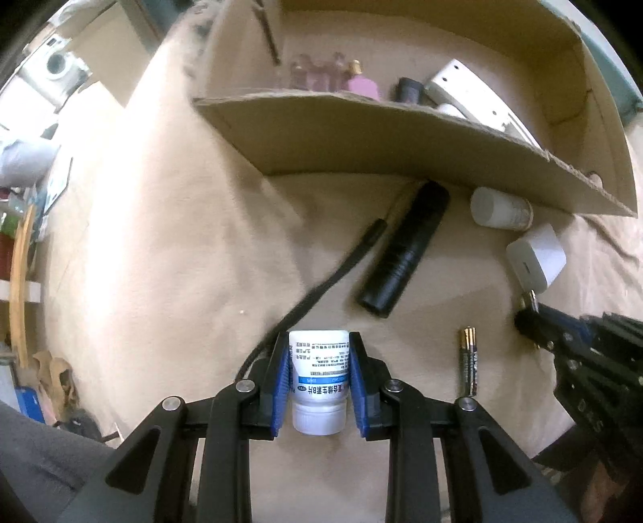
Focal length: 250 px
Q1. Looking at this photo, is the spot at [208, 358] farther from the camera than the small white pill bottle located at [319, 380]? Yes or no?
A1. Yes

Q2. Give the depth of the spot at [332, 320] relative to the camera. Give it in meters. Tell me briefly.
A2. 0.122 m, roughly.

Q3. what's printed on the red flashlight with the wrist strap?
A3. the flashlight-like cylinder is black, not red

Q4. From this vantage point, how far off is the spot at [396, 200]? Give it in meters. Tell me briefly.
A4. Estimated at 0.129 m.

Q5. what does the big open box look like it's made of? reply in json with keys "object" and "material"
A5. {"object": "open box", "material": "cardboard"}

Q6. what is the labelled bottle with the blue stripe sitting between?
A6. it's between the two jaws of the gripper at the bottom.

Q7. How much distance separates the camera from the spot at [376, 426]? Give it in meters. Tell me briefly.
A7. The camera is 0.062 m from the spot at [376, 426].

